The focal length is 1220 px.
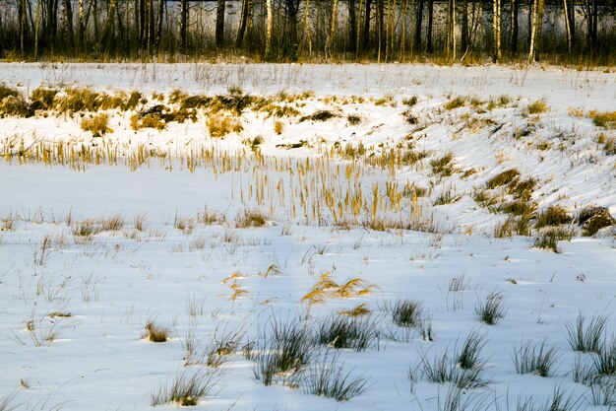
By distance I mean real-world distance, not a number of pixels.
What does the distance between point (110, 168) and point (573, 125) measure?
9745mm

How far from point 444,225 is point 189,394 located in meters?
11.5

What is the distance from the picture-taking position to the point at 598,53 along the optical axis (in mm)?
48031

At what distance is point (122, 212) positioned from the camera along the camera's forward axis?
17.6 m

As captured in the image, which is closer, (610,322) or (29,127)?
(610,322)

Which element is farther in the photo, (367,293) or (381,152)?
(381,152)

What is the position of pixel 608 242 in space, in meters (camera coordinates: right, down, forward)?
(3.15, 0.39, 12.80)

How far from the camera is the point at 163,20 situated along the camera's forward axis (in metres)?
69.7

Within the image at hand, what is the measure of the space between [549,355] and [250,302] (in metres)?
2.76

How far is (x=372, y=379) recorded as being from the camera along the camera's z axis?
6.03 metres

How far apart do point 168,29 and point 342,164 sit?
35.7 m

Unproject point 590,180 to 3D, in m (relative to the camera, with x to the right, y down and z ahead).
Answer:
(3.95, -0.34, 17.08)

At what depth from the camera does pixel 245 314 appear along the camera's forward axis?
804cm

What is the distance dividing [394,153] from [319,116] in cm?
590

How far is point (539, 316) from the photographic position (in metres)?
8.18

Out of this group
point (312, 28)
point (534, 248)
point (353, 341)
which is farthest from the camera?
point (312, 28)

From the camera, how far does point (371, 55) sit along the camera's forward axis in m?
45.1

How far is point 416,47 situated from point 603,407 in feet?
176

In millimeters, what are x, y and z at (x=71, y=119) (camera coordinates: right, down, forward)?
(-6217, -2249, 32125)

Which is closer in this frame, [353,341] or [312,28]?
[353,341]

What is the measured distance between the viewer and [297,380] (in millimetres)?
5918

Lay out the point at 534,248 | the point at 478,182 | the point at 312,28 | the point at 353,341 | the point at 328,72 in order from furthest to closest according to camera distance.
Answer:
the point at 312,28
the point at 328,72
the point at 478,182
the point at 534,248
the point at 353,341

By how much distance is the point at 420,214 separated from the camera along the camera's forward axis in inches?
700
